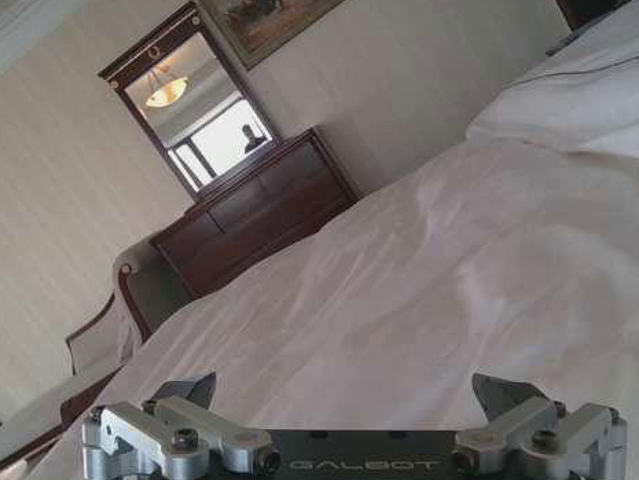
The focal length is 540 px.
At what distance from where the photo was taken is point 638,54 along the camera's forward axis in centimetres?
73.7

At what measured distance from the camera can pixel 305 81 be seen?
3367 mm

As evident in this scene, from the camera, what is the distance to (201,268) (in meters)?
3.17

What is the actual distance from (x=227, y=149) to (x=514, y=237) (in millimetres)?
3012

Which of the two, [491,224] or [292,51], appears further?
[292,51]

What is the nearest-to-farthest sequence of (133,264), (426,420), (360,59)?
1. (426,420)
2. (133,264)
3. (360,59)

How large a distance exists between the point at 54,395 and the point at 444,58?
10.903 ft

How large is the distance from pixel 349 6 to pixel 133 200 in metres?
1.85

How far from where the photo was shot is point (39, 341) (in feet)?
12.70

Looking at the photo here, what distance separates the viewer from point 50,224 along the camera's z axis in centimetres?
366.7

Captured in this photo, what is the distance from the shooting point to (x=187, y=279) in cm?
319.4

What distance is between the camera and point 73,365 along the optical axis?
12.432 feet

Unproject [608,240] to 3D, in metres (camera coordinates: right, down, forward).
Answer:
(0.270, 0.000, 0.501)

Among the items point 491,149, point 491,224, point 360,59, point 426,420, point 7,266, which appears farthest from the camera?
point 7,266

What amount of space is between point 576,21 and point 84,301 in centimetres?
361.8

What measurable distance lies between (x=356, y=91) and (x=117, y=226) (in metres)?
1.82

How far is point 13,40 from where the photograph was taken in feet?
11.00

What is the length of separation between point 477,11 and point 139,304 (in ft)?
8.54

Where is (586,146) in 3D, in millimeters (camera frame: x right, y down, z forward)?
(379, -132, 765)

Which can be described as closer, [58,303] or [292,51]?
[292,51]

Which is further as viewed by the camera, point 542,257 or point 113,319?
point 113,319

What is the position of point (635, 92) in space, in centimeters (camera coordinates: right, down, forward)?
(38.7, -18.0, 66.0)

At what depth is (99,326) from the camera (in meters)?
3.68
